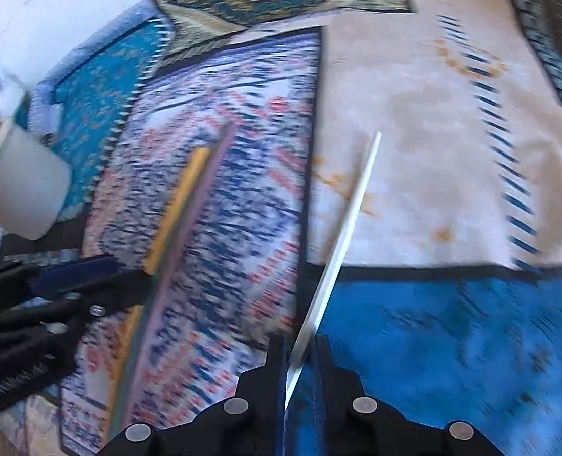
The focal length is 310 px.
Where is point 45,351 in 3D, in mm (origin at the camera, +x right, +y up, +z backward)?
(-78, -37, -75)

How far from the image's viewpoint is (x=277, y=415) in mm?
71

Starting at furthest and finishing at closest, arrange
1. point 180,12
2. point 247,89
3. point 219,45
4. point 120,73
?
point 120,73 → point 180,12 → point 219,45 → point 247,89

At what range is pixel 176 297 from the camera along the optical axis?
14.9 centimetres

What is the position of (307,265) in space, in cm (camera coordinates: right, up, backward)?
(1.1, -1.6, -13.3)

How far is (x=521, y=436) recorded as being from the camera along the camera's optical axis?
7.4 centimetres

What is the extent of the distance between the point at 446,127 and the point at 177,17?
29.6 centimetres

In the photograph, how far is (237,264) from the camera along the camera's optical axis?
0.14 metres

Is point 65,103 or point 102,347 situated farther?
point 65,103

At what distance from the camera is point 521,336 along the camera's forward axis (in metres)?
0.09

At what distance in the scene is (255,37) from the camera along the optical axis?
226 mm

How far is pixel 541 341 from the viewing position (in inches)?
3.41

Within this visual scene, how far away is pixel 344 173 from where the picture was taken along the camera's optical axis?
14.5cm

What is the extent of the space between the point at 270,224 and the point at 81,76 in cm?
39.8

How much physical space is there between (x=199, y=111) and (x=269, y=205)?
10.5cm

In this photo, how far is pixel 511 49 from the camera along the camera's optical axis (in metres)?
0.15

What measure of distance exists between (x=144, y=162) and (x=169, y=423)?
16.8cm

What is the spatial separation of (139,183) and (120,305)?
0.10 m

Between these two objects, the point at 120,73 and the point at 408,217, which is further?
the point at 120,73

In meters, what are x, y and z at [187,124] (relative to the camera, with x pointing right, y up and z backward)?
(-0.065, 0.074, -0.204)

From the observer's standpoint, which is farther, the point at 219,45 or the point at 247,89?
the point at 219,45

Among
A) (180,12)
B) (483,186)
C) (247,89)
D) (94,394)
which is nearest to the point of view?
(483,186)

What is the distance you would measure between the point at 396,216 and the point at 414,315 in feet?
0.14
